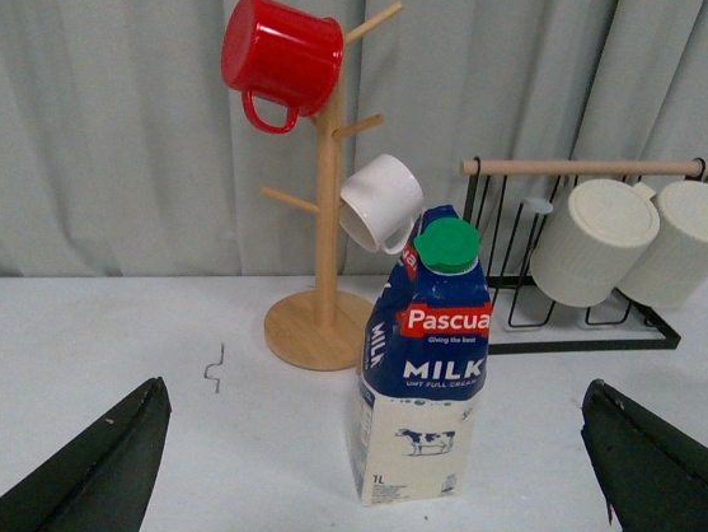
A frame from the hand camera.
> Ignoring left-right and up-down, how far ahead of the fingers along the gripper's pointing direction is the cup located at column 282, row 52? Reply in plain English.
The approach depth from the fingertips to the cup located at column 282, row 52 is about 29.7 cm.
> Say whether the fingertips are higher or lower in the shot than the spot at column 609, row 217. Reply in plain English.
The fingertips are lower in the shot.
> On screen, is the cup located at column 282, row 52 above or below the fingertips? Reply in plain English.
The cup located at column 282, row 52 appears above the fingertips in the image.
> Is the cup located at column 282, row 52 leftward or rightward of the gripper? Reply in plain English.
The lateral correction needed for the cup located at column 282, row 52 is to the left.
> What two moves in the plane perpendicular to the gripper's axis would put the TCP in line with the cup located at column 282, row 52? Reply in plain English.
Aligning the claw with the cup located at column 282, row 52 in the gripper's frame takes 3.4 cm to the left and 2.9 cm up.
